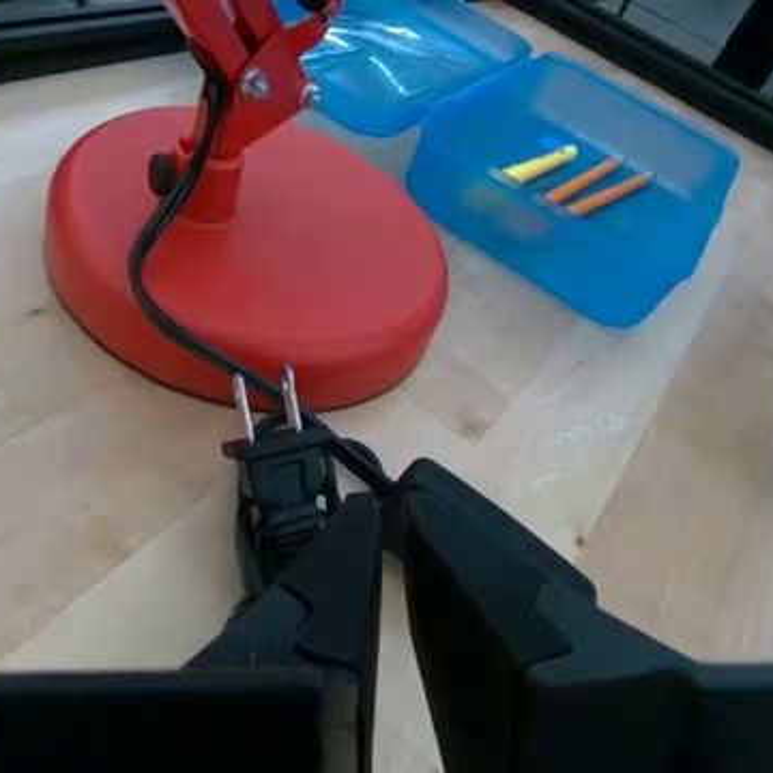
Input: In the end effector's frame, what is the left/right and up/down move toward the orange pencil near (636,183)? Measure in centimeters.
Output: Right: 18 cm / up: 3 cm
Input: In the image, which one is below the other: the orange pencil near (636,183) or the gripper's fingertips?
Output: The gripper's fingertips
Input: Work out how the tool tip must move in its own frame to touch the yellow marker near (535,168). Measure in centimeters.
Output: Right: 11 cm / up: 4 cm / forward: 31 cm
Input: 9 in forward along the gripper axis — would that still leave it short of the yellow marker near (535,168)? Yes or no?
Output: Yes
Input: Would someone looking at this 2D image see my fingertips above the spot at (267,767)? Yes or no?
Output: Yes
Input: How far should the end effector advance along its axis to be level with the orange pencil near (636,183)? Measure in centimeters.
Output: 34 cm
